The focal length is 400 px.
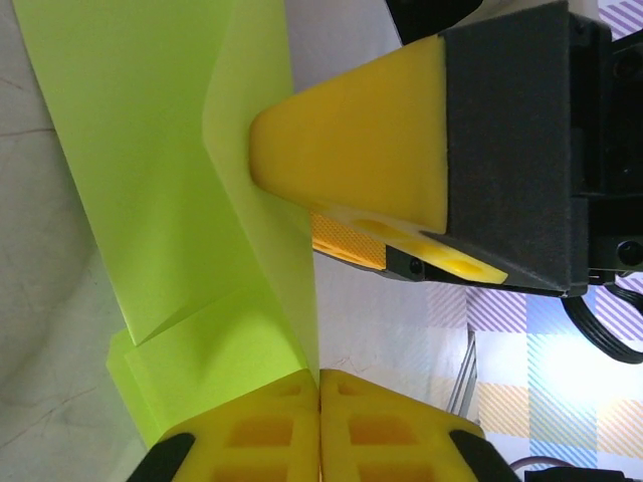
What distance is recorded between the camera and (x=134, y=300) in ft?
0.273

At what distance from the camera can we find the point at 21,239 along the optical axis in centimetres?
7.3

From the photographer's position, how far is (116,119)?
75 mm

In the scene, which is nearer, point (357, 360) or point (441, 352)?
point (357, 360)

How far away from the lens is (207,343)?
86 mm

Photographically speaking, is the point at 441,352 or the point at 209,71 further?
the point at 441,352

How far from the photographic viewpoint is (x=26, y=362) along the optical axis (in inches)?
2.87

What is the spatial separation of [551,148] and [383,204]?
0.108 ft

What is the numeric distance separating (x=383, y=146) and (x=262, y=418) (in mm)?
53

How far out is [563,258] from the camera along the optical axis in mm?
73

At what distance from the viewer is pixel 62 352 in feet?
0.258

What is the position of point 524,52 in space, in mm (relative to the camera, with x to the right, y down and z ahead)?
(37, -33, 69)

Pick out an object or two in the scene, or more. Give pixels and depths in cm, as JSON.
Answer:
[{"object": "paper", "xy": [162, 200], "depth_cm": 7.9}]

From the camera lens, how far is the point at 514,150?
69 mm

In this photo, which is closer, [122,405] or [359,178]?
[359,178]

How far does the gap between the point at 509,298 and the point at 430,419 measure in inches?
23.20

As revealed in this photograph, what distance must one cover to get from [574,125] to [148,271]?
10.2 centimetres

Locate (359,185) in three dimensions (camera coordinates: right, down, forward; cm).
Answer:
(0.8, -1.0, 6.9)
